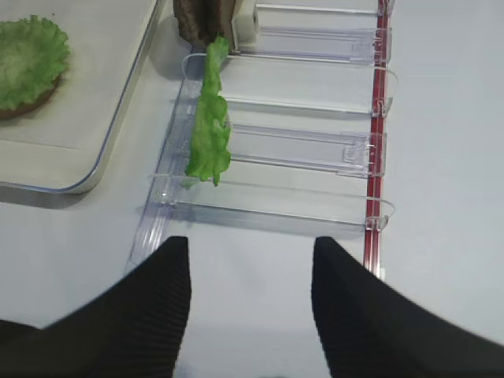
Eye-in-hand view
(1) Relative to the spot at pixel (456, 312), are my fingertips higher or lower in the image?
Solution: higher
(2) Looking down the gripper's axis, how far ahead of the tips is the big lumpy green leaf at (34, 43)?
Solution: 29.7 centimetres
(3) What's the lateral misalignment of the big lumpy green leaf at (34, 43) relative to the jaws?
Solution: 21.2 centimetres left
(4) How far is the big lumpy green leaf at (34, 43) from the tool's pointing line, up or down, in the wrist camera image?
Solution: 5.0 centimetres up
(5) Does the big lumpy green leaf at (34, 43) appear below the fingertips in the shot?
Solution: no
